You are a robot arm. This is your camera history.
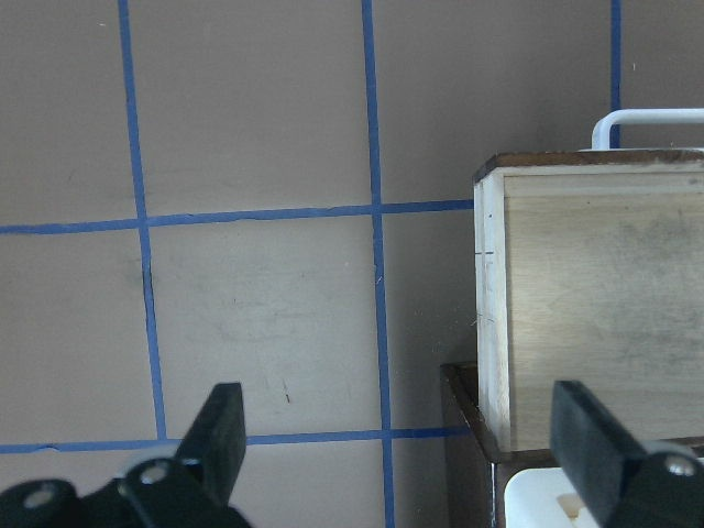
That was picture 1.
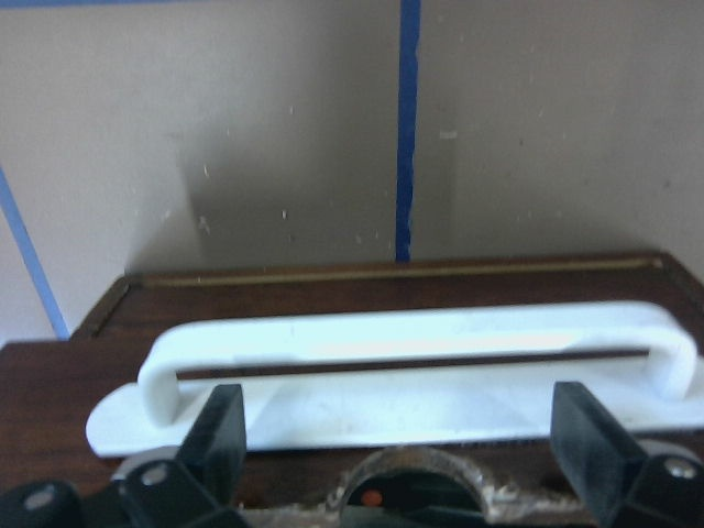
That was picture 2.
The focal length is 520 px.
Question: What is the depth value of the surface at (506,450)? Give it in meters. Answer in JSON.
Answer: {"result_m": 0.189}

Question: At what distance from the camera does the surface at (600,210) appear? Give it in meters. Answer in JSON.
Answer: {"result_m": 0.308}

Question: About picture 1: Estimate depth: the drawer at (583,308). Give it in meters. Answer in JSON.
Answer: {"result_m": 0.406}

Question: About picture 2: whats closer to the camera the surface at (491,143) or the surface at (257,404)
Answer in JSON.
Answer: {"result": "surface at (257,404)"}

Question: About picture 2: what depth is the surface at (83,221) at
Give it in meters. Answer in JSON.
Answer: {"result_m": 0.317}

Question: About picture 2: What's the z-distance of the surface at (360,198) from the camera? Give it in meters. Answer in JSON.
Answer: {"result_m": 0.306}

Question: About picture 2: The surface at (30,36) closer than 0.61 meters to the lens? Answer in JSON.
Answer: {"result": true}

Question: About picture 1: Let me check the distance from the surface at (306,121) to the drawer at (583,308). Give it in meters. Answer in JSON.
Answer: {"result_m": 0.311}

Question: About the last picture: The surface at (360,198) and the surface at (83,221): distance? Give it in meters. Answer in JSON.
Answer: {"result_m": 0.172}

